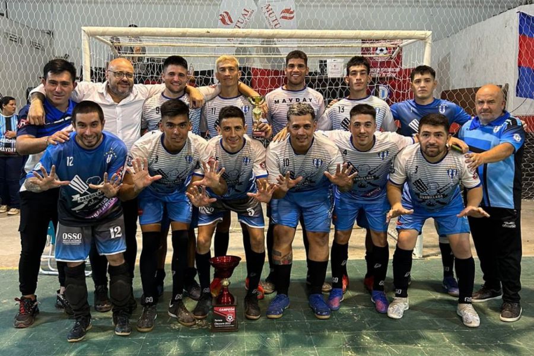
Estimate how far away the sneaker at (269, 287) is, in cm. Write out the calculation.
Edge pixels: (268, 278), (268, 294)
Physical size across the view ≈ 13.4 cm
Apparent size = 294 - 278 = 16 px
Focal length ≈ 420 px
Depth = focal length × physical size / apparent size = 420 × 13.4 / 16 = 351.8 cm
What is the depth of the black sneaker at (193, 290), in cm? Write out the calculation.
Edge pixels: (193, 278), (193, 300)
Physical size across the view ≈ 16.7 cm
Apparent size = 300 - 278 = 22 px
Depth = focal length × physical size / apparent size = 420 × 16.7 / 22 = 318.8 cm
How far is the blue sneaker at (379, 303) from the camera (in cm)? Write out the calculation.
Edge pixels: (375, 290), (384, 313)
Physical size across the view ≈ 18.1 cm
Apparent size = √((384 - 375)² + (313 - 290)²) = 25 px
Depth = focal length × physical size / apparent size = 420 × 18.1 / 25 = 304.1 cm
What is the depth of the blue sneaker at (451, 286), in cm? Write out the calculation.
Edge pixels: (451, 276), (451, 296)
Physical size across the view ≈ 16.0 cm
Apparent size = 296 - 276 = 20 px
Depth = focal length × physical size / apparent size = 420 × 16.0 / 20 = 336.0 cm
